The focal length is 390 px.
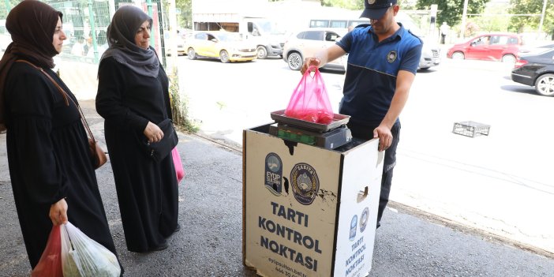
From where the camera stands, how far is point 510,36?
52.0 feet

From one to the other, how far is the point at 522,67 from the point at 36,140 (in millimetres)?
10531

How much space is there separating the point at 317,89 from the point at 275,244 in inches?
36.2

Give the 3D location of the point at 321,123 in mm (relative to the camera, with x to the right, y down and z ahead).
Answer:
(222, -75, 1926)

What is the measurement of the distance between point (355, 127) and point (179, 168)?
133 centimetres

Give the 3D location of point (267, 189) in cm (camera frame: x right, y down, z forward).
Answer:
(-5, 28, 214)

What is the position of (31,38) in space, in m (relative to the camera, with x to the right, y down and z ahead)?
(-1.07, -0.44, 1.68)

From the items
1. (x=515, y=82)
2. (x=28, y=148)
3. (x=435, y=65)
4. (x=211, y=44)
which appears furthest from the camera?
(x=211, y=44)

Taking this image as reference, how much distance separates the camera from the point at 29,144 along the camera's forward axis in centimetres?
165

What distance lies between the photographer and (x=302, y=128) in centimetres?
195

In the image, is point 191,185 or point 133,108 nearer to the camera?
point 133,108

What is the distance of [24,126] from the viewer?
163 cm

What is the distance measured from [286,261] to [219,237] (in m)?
0.85

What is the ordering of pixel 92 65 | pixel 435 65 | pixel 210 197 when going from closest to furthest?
1. pixel 210 197
2. pixel 92 65
3. pixel 435 65

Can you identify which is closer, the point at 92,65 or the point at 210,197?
the point at 210,197

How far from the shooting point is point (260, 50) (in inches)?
682

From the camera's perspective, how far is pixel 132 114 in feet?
7.39

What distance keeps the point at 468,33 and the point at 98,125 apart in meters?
32.4

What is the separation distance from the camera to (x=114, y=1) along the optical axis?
22.0 feet

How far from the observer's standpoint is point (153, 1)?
17.9 ft

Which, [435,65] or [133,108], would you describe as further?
[435,65]

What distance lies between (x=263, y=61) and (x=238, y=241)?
564 inches

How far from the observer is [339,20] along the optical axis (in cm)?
1391
